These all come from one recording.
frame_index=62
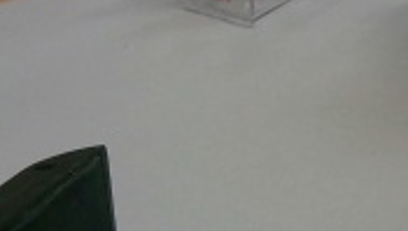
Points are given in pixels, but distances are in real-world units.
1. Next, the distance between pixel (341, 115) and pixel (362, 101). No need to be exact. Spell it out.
two centimetres
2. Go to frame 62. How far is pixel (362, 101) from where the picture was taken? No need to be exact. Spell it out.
thirty centimetres
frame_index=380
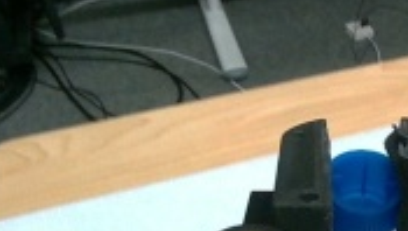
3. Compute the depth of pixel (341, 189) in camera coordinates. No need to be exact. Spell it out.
nine centimetres
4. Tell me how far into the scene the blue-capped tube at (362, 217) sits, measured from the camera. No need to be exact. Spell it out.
nine centimetres
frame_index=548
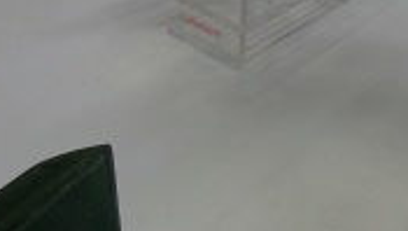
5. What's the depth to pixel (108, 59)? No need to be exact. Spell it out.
thirty-seven centimetres
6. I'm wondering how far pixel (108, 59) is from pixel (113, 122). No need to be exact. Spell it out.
seven centimetres
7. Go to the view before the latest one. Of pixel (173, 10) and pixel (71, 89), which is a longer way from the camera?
pixel (173, 10)
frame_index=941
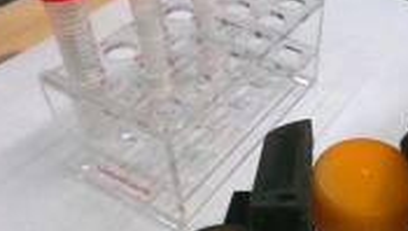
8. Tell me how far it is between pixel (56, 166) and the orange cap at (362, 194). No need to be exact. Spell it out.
twenty-seven centimetres
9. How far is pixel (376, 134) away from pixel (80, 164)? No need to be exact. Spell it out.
nineteen centimetres
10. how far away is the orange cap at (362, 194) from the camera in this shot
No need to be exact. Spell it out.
eight centimetres
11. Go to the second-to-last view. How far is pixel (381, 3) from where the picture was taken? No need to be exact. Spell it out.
forty-five centimetres
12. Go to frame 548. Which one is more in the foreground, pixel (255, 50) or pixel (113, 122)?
pixel (113, 122)
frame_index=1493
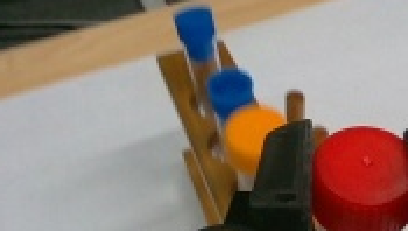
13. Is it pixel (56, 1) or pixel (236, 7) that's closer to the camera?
pixel (236, 7)
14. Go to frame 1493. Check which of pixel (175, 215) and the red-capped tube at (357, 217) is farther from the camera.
pixel (175, 215)
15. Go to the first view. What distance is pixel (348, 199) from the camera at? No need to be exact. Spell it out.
twenty-three centimetres
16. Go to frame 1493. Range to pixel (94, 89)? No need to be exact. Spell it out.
forty centimetres
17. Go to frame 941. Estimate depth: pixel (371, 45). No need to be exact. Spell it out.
forty centimetres
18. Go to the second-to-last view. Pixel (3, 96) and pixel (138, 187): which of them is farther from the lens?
pixel (3, 96)
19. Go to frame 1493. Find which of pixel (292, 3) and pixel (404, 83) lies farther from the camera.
pixel (292, 3)
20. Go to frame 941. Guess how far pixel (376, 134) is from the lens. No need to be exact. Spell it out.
thirty-two centimetres
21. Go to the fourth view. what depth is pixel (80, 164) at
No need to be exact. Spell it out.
thirty-two centimetres
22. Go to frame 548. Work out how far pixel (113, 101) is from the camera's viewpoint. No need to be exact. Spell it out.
thirty-four centimetres
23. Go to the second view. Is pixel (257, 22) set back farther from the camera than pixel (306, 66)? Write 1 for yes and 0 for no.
1
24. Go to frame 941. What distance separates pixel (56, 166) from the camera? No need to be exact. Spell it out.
thirty-three centimetres
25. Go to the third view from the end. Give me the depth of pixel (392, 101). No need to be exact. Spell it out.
thirty-four centimetres
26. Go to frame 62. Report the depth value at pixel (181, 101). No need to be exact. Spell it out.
thirty-two centimetres
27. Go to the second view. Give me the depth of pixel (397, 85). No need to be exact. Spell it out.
forty centimetres
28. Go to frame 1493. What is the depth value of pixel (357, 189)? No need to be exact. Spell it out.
eight centimetres
